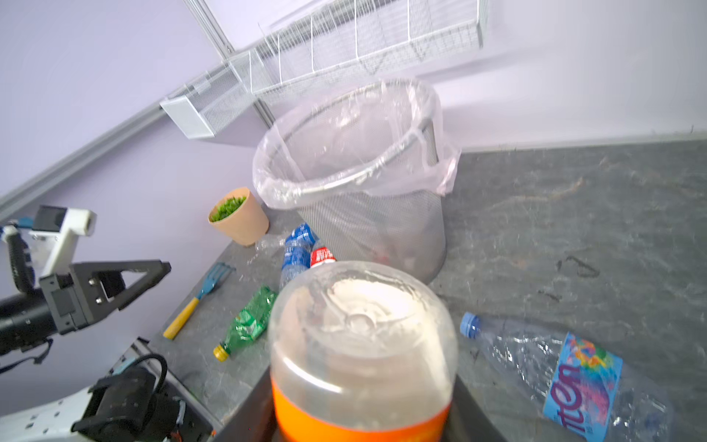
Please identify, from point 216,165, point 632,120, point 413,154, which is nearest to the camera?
point 413,154

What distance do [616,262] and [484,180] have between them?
26.3 centimetres

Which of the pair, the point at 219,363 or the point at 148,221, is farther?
the point at 148,221

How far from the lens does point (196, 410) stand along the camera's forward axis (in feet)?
1.52

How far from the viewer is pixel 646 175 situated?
0.44m

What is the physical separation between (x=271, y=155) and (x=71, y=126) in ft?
1.75

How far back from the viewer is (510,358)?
0.33 m

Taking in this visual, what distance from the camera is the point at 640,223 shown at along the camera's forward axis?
39.0 centimetres

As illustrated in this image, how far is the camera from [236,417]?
0.198 ft

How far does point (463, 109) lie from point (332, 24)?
38.5 cm

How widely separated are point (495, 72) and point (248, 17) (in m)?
0.67

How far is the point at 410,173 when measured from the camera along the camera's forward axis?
0.917 feet

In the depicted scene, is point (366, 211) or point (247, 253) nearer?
point (366, 211)

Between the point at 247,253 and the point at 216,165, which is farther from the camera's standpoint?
the point at 216,165

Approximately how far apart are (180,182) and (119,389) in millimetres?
502

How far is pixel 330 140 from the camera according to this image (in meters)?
0.48

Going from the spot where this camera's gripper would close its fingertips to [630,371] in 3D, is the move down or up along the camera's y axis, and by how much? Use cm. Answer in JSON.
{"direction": "down", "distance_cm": 10.2}

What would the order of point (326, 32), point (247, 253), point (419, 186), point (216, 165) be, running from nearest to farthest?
point (419, 186) < point (326, 32) < point (247, 253) < point (216, 165)

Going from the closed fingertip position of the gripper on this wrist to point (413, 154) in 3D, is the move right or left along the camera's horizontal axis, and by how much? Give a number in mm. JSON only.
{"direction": "right", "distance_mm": 63}

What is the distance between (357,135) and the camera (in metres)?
0.48

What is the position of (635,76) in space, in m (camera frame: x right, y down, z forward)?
(0.517, -0.238, 0.461)

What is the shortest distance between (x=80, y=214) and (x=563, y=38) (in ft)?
2.70

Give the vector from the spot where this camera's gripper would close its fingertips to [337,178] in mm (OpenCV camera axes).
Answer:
(-21, -85, 170)

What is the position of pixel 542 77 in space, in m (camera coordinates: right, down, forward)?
(0.392, -0.267, 0.524)

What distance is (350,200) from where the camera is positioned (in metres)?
0.29

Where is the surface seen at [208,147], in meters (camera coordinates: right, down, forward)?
(-0.473, -0.195, 0.789)

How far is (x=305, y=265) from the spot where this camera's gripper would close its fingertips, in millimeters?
472
